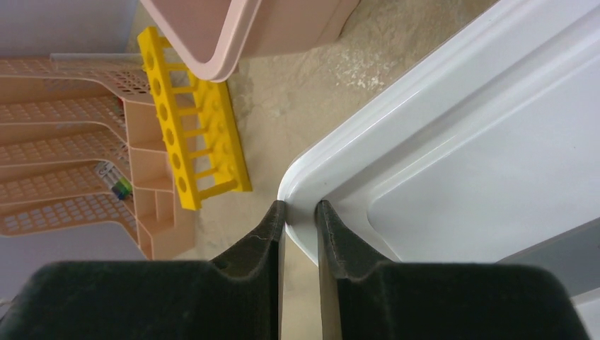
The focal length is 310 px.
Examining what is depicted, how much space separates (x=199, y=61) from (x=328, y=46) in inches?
5.78

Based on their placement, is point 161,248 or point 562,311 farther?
point 161,248

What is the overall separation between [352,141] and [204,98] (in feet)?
1.256

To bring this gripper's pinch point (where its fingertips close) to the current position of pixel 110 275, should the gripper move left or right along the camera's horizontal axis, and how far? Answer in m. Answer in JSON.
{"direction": "left", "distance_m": 0.020}

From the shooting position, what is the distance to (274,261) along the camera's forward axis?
8.3 centimetres

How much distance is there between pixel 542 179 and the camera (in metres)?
0.126

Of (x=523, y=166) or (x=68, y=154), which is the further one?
(x=68, y=154)

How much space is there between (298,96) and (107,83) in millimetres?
382

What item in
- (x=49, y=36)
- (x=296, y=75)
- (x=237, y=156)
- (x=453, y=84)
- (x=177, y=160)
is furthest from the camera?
(x=49, y=36)

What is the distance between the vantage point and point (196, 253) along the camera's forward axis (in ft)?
2.174

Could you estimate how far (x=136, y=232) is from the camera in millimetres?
664

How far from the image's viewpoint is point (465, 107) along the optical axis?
4.70 inches

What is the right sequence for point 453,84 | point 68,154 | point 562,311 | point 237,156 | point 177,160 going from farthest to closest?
point 68,154
point 237,156
point 177,160
point 453,84
point 562,311

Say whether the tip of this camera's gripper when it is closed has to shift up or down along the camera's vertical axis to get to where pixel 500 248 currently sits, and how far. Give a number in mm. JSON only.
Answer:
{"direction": "down", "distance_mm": 18}

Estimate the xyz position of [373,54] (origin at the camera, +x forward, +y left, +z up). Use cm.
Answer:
(27.9, -6.2, 11.0)

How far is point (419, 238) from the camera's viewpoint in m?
0.144

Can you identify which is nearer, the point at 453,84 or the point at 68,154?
the point at 453,84

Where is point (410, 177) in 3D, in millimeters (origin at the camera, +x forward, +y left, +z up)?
(133, -45, -1)

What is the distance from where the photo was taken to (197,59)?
211 mm

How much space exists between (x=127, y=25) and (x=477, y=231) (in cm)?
71.6

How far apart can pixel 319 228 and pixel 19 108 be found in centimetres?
70.0

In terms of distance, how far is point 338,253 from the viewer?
0.083 m

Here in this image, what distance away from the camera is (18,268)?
679 mm

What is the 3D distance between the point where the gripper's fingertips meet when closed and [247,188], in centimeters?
32.0

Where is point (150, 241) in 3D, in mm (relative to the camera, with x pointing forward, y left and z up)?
(625, 318, -135)

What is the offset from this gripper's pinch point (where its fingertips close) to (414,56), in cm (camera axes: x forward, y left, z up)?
(10.6, -9.2, 11.5)

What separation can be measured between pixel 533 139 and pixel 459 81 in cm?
4.1
